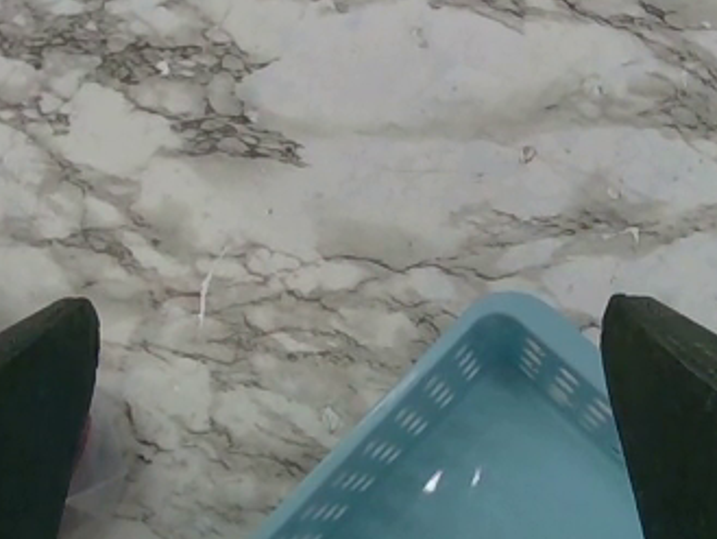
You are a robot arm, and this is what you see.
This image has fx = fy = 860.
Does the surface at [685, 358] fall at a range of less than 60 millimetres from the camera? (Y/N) N
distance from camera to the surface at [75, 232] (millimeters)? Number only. 409
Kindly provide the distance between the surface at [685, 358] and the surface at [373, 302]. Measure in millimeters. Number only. 269
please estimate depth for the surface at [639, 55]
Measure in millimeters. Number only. 384
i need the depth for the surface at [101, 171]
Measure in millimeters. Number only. 415
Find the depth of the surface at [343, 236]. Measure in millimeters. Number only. 387
